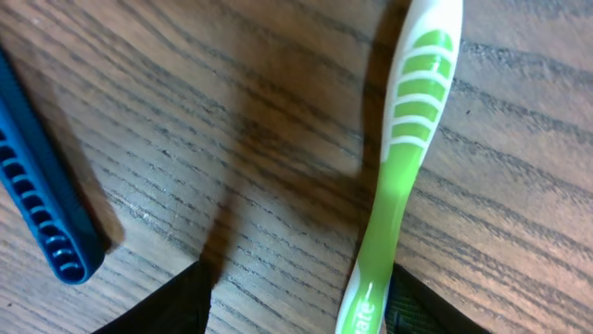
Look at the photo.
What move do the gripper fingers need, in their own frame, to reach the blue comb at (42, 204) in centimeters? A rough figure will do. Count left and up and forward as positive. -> [+7, +3, +0]
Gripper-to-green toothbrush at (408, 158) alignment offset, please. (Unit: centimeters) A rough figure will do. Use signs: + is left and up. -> [-3, +4]
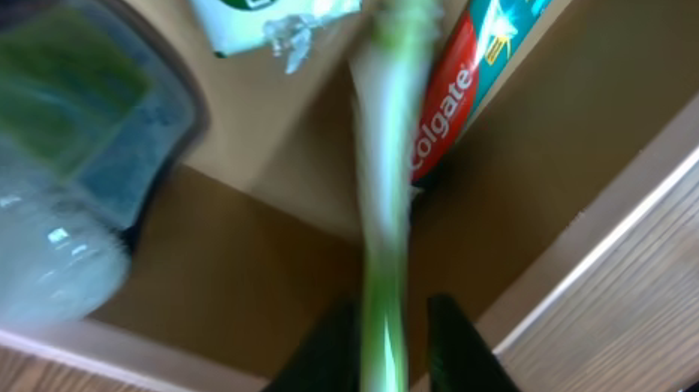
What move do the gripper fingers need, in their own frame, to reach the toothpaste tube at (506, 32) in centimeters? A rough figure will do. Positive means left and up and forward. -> [-4, +2, +12]
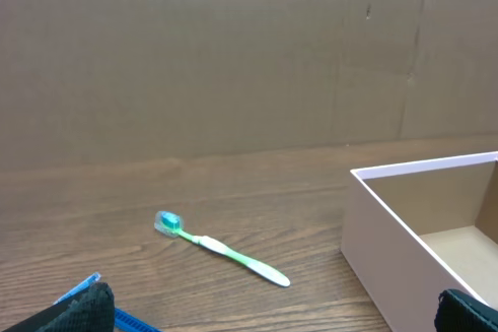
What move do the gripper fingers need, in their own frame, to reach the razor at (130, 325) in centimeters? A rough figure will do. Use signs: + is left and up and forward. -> [+13, -16, +13]
